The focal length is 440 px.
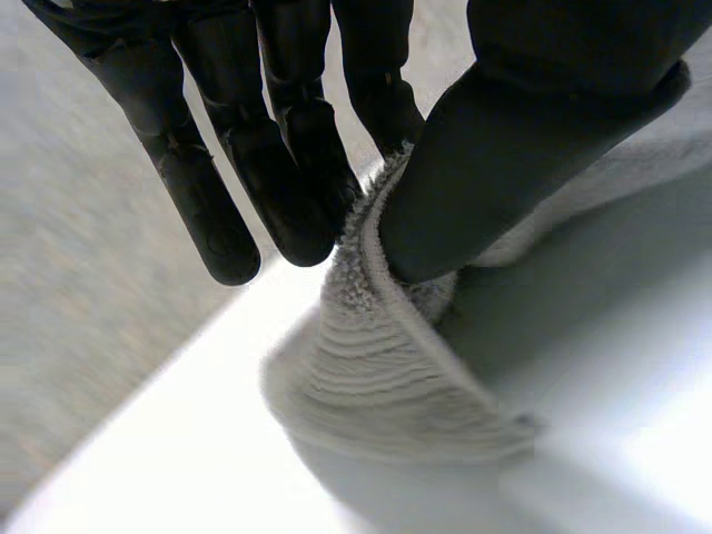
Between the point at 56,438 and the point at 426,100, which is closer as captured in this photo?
the point at 56,438

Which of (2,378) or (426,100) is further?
(426,100)

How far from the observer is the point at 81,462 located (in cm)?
53.9

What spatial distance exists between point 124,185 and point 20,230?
133 mm

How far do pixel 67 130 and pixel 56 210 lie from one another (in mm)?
104

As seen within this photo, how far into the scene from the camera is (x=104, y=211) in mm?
583

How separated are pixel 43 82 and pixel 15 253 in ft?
0.709

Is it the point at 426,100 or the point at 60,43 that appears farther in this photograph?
the point at 426,100

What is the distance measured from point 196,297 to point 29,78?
0.342 m

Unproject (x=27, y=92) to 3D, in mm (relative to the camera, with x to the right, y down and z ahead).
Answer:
(-407, -220, 534)

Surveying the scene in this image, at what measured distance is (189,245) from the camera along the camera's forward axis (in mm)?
638

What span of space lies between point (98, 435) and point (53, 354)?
12.3 cm

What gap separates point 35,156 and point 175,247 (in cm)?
19.9

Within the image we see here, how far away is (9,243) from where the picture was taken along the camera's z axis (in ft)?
1.764

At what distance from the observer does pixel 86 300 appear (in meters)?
0.582

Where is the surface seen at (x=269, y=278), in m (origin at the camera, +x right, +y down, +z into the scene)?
(-0.127, 0.012, 0.635)

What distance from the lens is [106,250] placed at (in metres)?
0.588

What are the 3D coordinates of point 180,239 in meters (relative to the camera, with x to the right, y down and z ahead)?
(-0.255, -0.045, 0.631)

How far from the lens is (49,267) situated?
0.559 m

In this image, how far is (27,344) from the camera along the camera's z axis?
0.554 m

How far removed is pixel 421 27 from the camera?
0.795 metres
